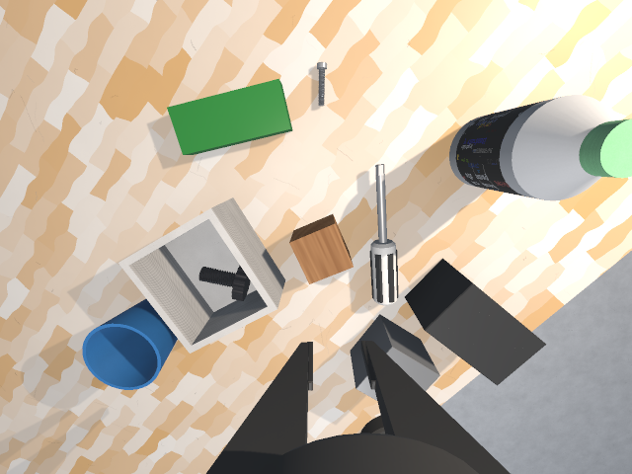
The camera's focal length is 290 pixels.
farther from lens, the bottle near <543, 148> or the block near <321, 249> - The block
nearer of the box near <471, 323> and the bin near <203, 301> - The box
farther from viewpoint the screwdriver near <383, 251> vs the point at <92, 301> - The point at <92, 301>
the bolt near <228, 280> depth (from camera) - 29.6 centimetres
